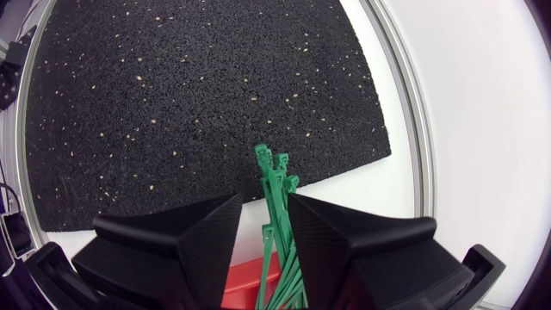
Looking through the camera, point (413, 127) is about 29 centimeters away.
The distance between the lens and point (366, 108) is 26 centimeters.
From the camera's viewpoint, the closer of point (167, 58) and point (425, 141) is point (167, 58).
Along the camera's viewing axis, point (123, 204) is 17 centimeters out.
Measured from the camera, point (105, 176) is 17 centimeters away.
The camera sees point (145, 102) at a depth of 19 centimeters.
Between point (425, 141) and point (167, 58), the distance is 42 centimeters.
